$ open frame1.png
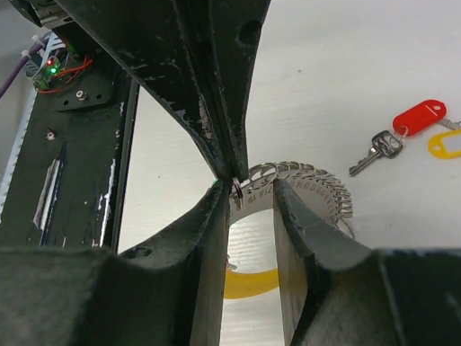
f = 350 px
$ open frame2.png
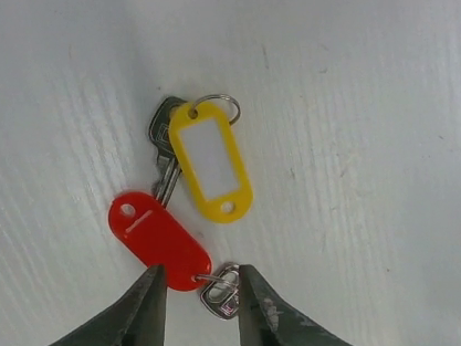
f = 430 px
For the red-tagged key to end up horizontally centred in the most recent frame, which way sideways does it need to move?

right

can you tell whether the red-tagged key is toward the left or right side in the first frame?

right

